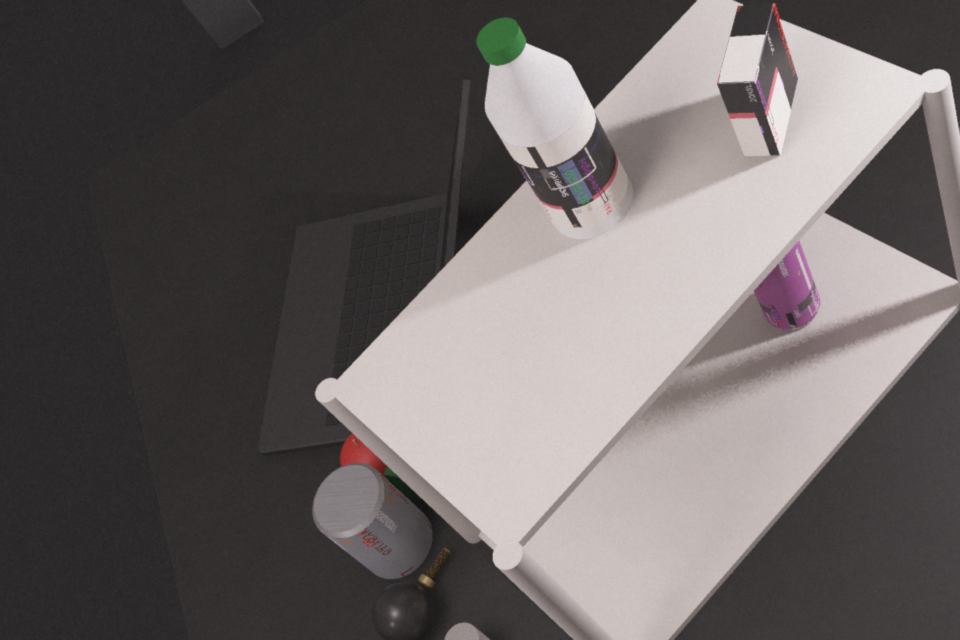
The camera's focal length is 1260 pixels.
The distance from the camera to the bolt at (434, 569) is 117.5 cm.
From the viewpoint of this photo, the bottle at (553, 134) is 85.6 cm away.
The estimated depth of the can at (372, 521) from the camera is 111.4 cm.
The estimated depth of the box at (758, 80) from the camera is 86.1 cm.
